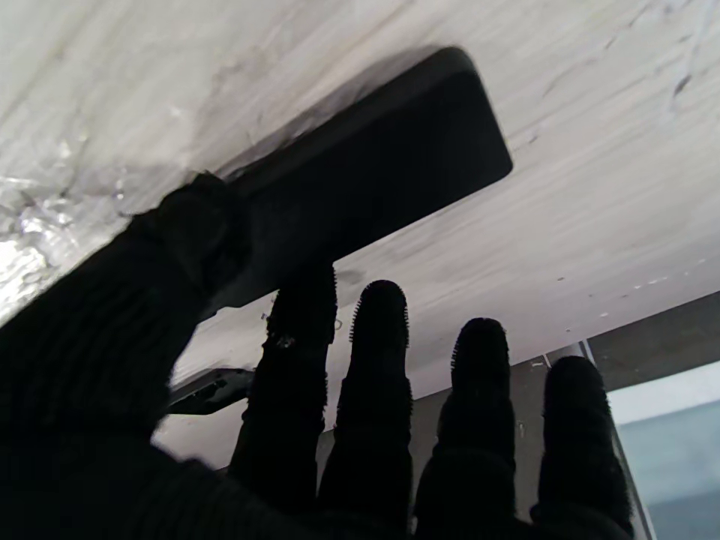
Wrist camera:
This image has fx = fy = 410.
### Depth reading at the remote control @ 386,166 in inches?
4.1 inches

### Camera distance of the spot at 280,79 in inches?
3.3 inches

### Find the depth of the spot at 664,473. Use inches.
12.9 inches

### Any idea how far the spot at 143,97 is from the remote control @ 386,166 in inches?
2.2 inches

